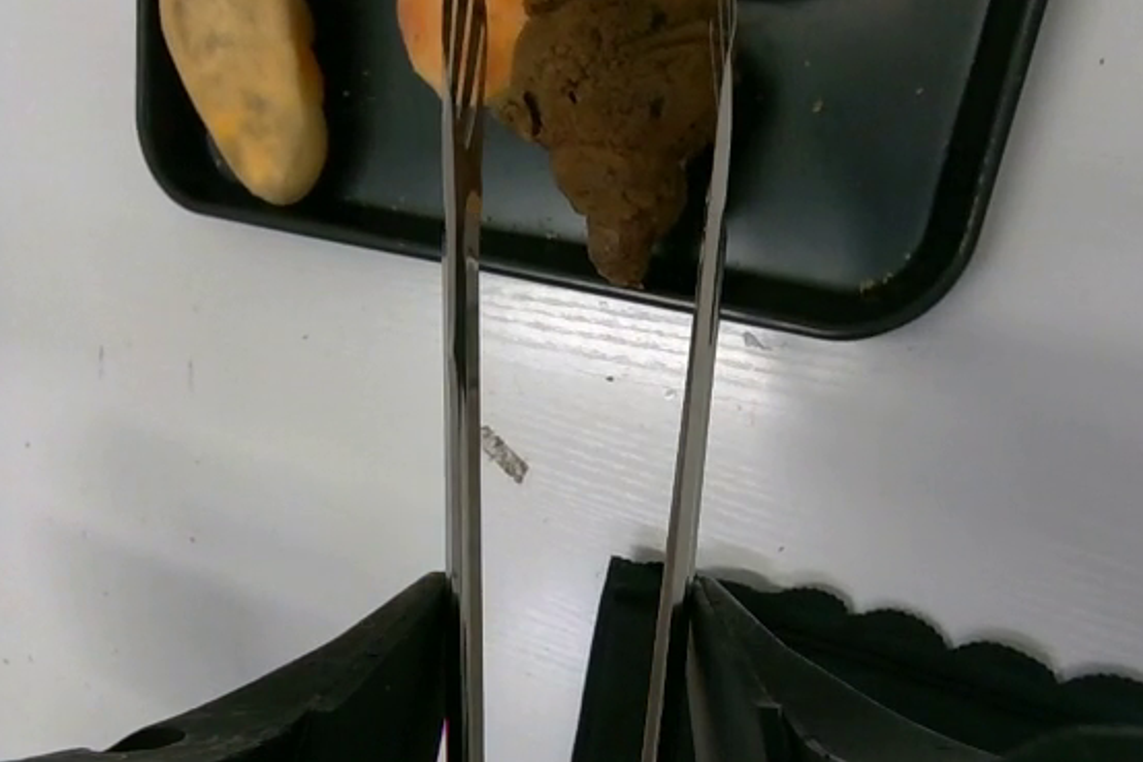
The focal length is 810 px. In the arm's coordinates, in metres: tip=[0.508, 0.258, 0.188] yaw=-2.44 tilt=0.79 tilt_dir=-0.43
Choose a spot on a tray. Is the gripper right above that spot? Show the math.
Tray: at (877, 102)
Where the gripper would land: (765, 468)
Offset right in the image ≈ 0.034 m
Offset up in the image ≈ 0.121 m
Image right, in the arm's axes = (cos(yaw), sin(yaw)) = (cos(-2.44), sin(-2.44)) = (-0.764, -0.645)
Image up, in the arm's axes = (-sin(yaw), cos(yaw)) = (0.645, -0.764)
Move = offset right × image right + offset up × image up = 0.034 × (-0.764, -0.645) + 0.121 × (0.645, -0.764) = (0.052, -0.114) m
Target = tip + move = (0.508, 0.258) + (0.052, -0.114) = (0.560, 0.144) m
Length of the move = √(0.052² + (-0.114)²) = 0.125 m
Lined up (within 0.02 m)? 0.125 ≥ 0.02, so no
